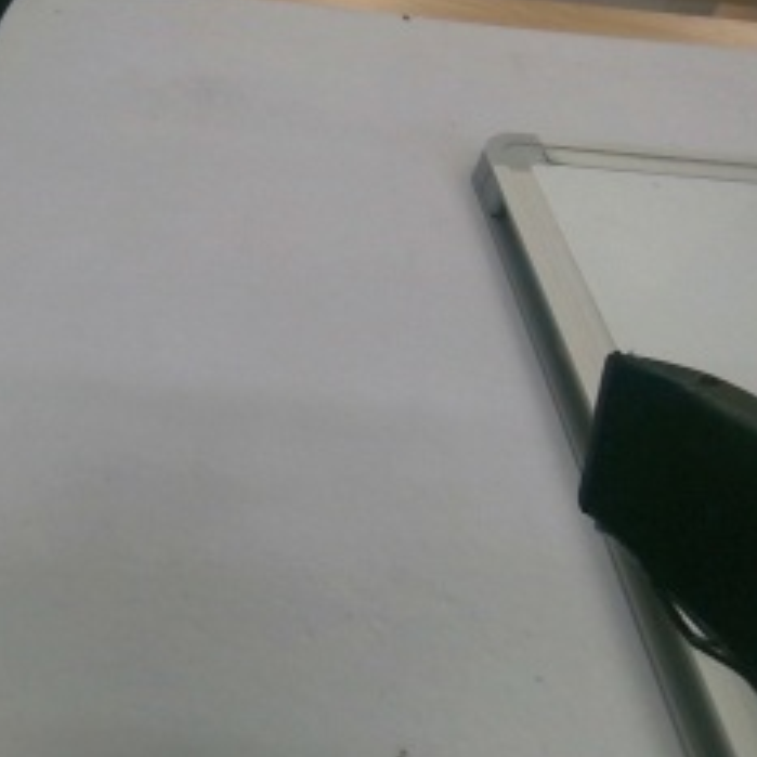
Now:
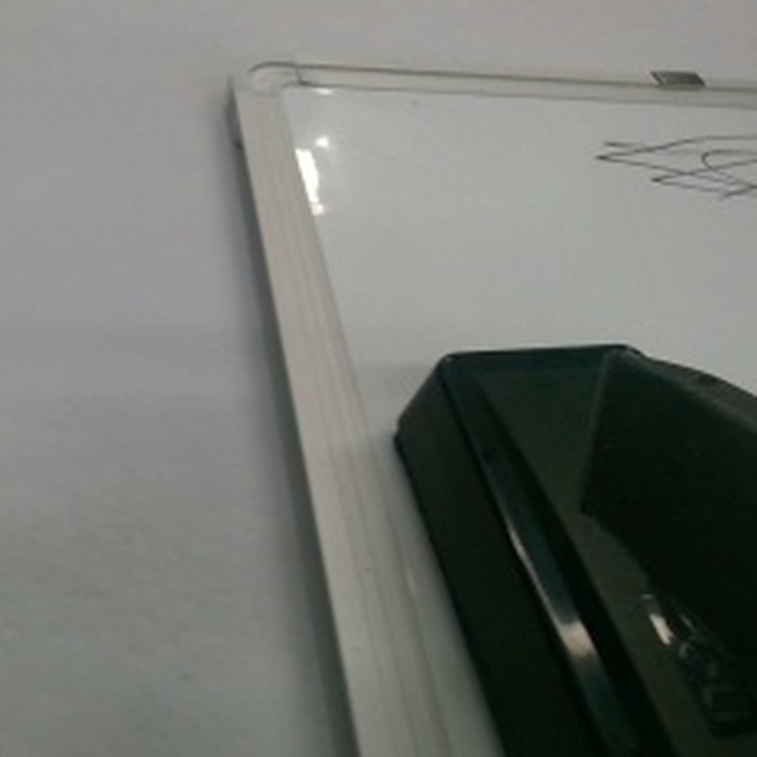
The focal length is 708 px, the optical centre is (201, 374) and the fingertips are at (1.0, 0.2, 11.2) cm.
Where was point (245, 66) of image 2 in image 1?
[499, 143]
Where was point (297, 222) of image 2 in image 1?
[573, 287]
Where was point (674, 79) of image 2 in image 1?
out of view
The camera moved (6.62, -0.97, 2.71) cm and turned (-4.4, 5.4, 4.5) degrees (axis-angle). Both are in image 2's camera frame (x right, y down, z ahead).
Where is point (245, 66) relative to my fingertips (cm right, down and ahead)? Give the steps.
Match in image 1: (499, 143)
Lens distortion: small
Without the rotation = (499, 143) rotated by (4.4, -5.4, -4.5) degrees = (410, 70)
Shift in x = 410 - 245 = 165 px
Pixels from centre = 410 - 201 = 209 px
Depth = (focal length * move right - pixels from centre * move ahead) / shift = (708 * 6.62 - 209 * 2.71) / 165 = (4686.96 - 566.39) / 165 = 4120.57 / 165 = 25.0 cm
Right of the camera = (x - centre x) * depth / focal length = (245 - 201) * 25.0 / 708 = 1.6 cm
Down from the camera = (y - centre y) * depth / focal length = (66 - 374) * 25.0 / 708 = -10.9 cm
From the fingertips = (right, down, depth) - fingertips = (1.6, -10.9, 25.0) - (1.0, 0.2, 11.2) = (0.6, -11.1, 13.8) cm
Between the fingers? no
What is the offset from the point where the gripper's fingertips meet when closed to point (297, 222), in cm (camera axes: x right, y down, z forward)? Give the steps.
Match in image 1: (573, 287)
Lens distortion: small
Without the rotation = (573, 287) rotated by (4.4, -5.4, -4.5) degrees = (486, 210)
Shift in x = 486 - 297 = 189 px
Pixels from centre = 486 - 201 = 285 px
Depth = (focal length * move right - pixels from centre * move ahead) / shift = (708 * 6.62 - 285 * 2.71) / 189 = (4686.96 - 772.35) / 189 = 3914.61 / 189 = 20.7 cm
Right of the camera = (x - centre x) * depth / focal length = (297 - 201) * 20.7 / 708 = 2.8 cm
Down from the camera = (y - centre y) * depth / focal length = (222 - 374) * 20.7 / 708 = -4.4 cm
From the fingertips = (right, down, depth) - fingertips = (2.8, -4.4, 20.7) - (1.0, 0.2, 11.2) = (1.8, -4.6, 9.5) cm
Between the fingers? no
